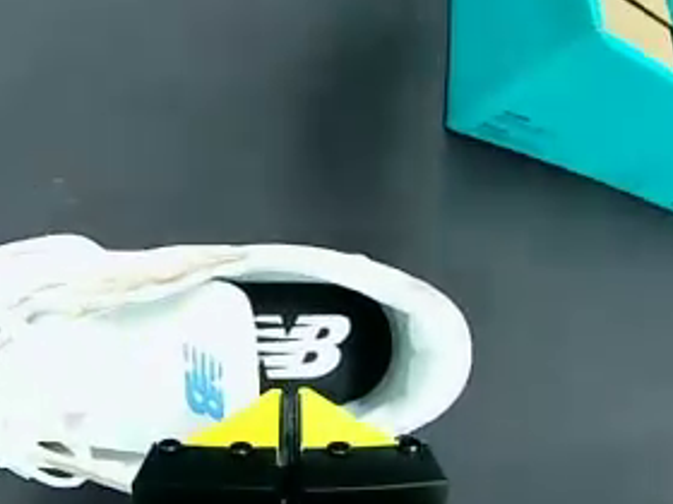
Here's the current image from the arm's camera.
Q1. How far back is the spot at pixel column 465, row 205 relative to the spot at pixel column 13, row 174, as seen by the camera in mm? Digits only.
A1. 82

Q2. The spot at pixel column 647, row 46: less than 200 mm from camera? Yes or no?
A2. No

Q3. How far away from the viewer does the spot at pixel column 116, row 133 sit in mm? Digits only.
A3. 250

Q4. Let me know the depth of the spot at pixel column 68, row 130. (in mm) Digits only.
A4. 241

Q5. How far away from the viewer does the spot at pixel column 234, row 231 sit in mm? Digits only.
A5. 265

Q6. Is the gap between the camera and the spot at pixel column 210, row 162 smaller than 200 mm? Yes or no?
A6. No

